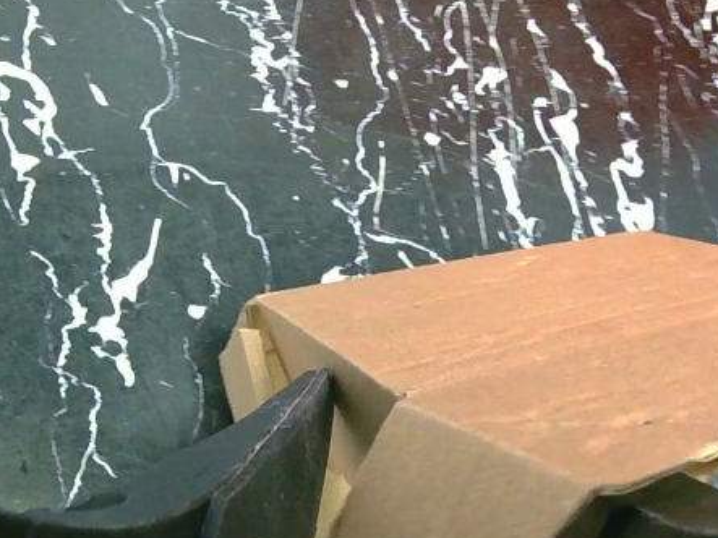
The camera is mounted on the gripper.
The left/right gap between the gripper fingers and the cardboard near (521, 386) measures 2.0 cm to the right.
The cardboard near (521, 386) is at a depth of 12.0 cm.
